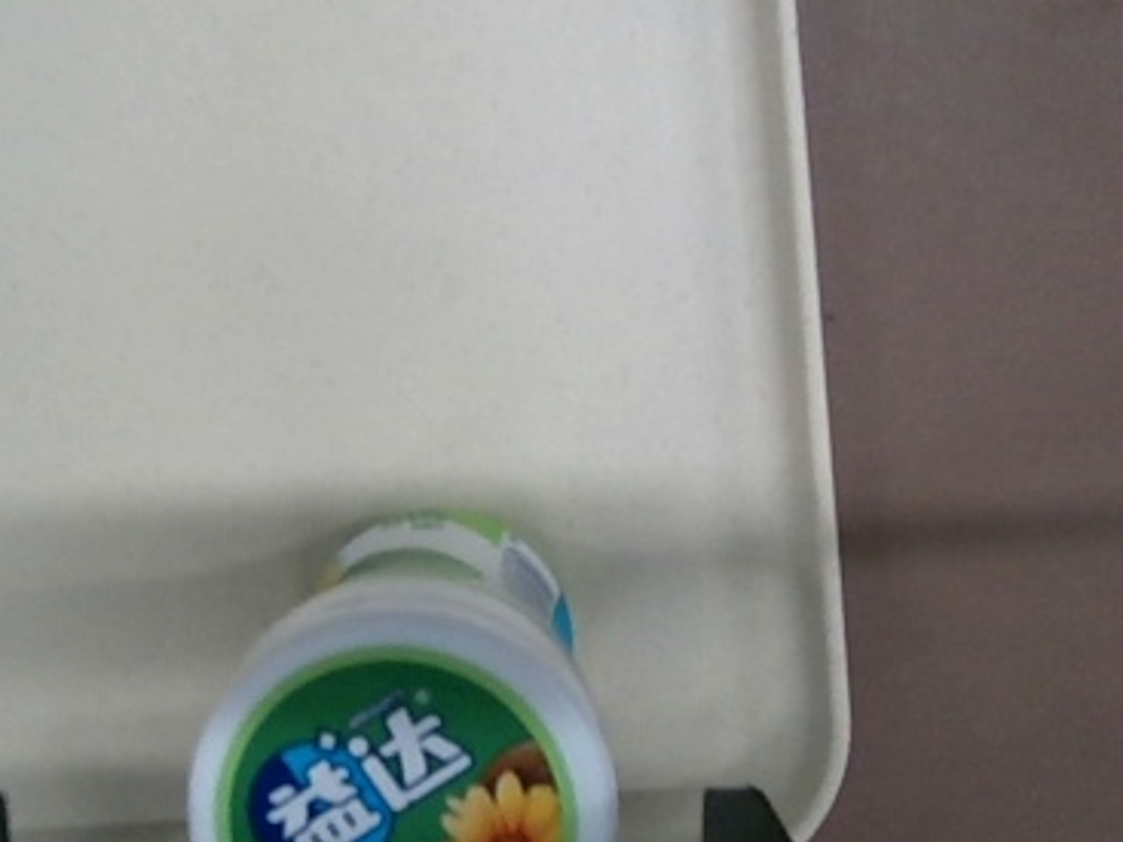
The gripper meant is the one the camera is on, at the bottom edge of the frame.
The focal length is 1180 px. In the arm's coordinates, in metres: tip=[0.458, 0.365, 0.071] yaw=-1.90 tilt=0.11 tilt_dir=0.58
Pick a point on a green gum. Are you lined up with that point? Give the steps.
Green gum: at (402, 837)
Going straight down, the gripper lands at: (367, 801)
Offset right in the picture ≈ 0.005 m
Offset up in the picture ≈ -0.002 m
Picture right, in the arm's axes = (cos(yaw), sin(yaw)) = (cos(-1.90), sin(-1.90)) = (-0.323, -0.946)
Picture up, in the arm's axes = (-sin(yaw), cos(yaw)) = (0.946, -0.323)
Move = offset right · picture right + offset up · picture up = 0.005 · (-0.323, -0.946) + (-0.002) · (0.946, -0.323) = (-0.004, -0.004) m
Goal = tip + move = (0.458, 0.365) + (-0.004, -0.004) = (0.454, 0.361) m
Distance to move = √((-0.004)² + (-0.004)²) = 0.006 m
Lined up (within 0.02 m)? 0.006 < 0.02, so yes
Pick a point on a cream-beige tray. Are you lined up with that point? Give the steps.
Cream-beige tray: at (62, 124)
Going straight down, the gripper lands at: (367, 801)
Offset right in the picture ≈ -0.067 m
Offset up in the picture ≈ 0.103 m
Picture right, in the arm's axes = (cos(yaw), sin(yaw)) = (cos(-1.90), sin(-1.90)) = (-0.323, -0.946)
Picture up, in the arm's axes = (-sin(yaw), cos(yaw)) = (0.946, -0.323)
Move = offset right · picture right + offset up · picture up = -0.067 · (-0.323, -0.946) + 0.103 · (0.946, -0.323) = (0.119, 0.030) m
Goal = tip + move = (0.458, 0.365) + (0.119, 0.030) = (0.577, 0.395) m
Distance to move = √(0.119² + 0.030²) = 0.123 m
Lined up (within 0.02 m)? 0.123 ≥ 0.02, so no
